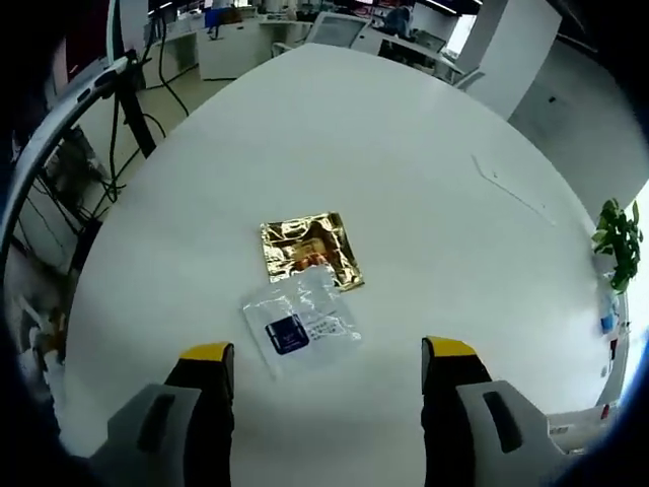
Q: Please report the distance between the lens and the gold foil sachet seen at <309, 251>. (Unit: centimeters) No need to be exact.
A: About 17 cm
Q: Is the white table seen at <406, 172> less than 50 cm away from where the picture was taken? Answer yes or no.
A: Yes
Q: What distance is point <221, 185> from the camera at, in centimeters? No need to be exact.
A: About 18 cm
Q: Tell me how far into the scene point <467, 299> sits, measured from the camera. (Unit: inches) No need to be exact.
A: About 7 in
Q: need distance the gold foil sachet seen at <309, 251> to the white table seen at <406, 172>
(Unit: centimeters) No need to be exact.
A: About 15 cm
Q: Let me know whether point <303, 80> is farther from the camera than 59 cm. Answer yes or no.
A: No
